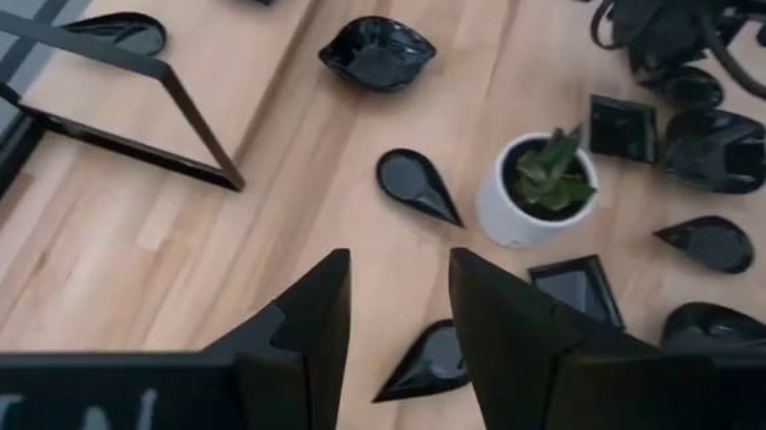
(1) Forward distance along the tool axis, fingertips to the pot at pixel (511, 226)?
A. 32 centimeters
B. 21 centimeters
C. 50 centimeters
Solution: B.
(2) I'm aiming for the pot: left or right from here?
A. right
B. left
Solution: A.
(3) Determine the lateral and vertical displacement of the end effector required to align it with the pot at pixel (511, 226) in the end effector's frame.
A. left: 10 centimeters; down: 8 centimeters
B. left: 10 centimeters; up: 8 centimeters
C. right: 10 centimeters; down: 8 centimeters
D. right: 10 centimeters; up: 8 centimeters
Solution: C.
